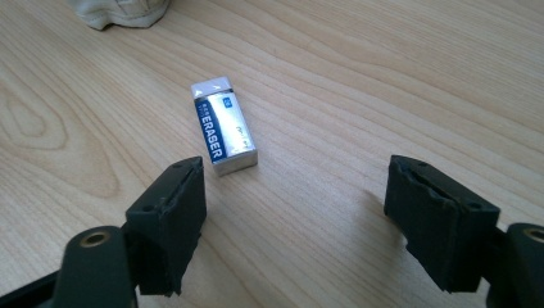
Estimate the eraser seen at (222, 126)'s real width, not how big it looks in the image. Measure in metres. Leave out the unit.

0.017

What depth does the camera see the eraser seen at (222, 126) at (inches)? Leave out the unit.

4.3

